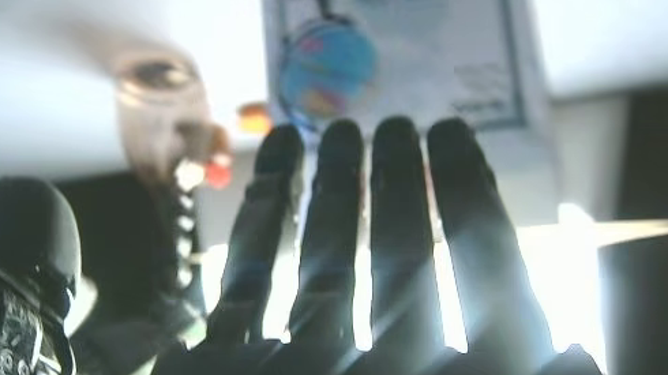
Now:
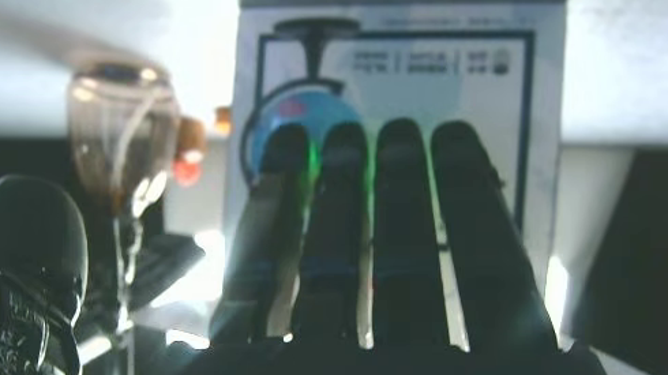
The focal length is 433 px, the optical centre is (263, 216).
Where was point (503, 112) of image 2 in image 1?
[485, 11]
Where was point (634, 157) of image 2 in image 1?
[631, 104]
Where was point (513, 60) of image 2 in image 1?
out of view
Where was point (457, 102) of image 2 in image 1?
[446, 11]
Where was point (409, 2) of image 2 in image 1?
out of view
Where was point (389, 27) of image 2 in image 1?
out of view
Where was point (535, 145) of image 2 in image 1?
[516, 31]
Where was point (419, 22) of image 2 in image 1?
out of view
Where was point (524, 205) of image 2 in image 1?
[518, 80]
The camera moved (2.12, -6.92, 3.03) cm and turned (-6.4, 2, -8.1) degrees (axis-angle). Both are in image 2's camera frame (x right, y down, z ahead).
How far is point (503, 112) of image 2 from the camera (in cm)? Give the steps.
Same point in image 1: (485, 11)
Lens distortion: small
With the camera's turn undone = (485, 11) rotated by (6.4, -2, 8.1) degrees = (509, -12)
Disparity in y = -12 - 112 = -124 px
Pixels from centre = -12 - 216 = -228 px
Depth = (focal length × move down - pixels from centre × move ahead) / disparity = (433 × (-6.92) - (-228) × 3.03) / (-124) = (-2996.36 - (-690.84)) / (-124) = -2305.52 / (-124) = 18.6 cm
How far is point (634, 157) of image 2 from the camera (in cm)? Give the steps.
Same point in image 1: (631, 104)
Lens distortion: too large to triangulate
Estimated depth ≈ 53.1 cm
